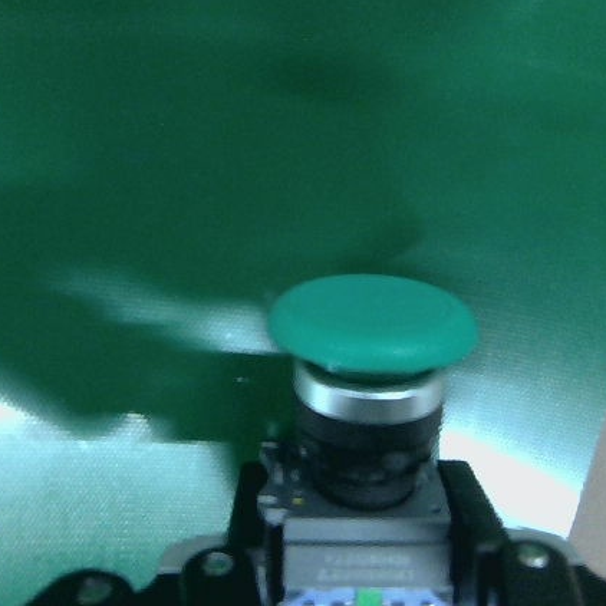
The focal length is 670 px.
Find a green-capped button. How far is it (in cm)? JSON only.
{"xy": [376, 326], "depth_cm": 12.6}
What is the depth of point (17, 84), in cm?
12.2
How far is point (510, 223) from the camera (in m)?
0.144
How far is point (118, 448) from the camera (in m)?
0.144
